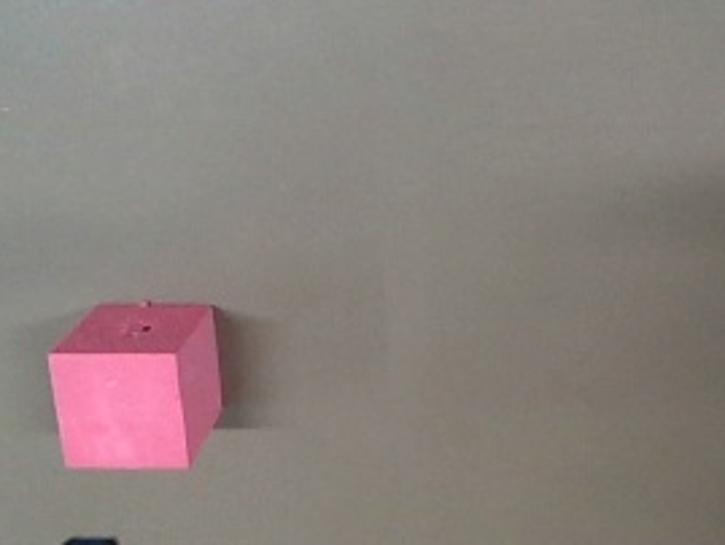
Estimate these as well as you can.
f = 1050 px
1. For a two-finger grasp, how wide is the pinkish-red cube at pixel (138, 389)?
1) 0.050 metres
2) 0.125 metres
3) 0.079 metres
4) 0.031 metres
3) 0.079 metres
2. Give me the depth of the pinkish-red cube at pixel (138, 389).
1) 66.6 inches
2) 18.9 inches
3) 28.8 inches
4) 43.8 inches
2) 18.9 inches
